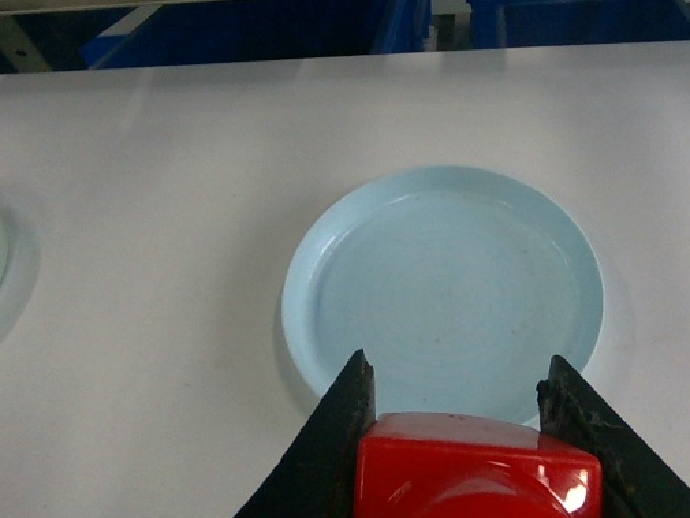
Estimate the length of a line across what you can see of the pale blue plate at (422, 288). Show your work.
Real size ~ 18.0 cm
Opposite edges: (287, 276), (603, 305)
Size in pixels = sqrt((603 - 287)**2 + (305 - 276)**2) = 317 px
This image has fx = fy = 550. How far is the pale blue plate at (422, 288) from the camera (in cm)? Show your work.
Distance = focal length * real size / size in pixels = 550 * 18.0 / 317 = 31.2 cm
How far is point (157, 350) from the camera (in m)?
0.33
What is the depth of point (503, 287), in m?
0.32
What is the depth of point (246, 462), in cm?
27.9
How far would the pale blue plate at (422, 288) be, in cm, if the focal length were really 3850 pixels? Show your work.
Distance = focal length * real size / size in pixels = 3850 * 18.0 / 317 = 218.6 cm
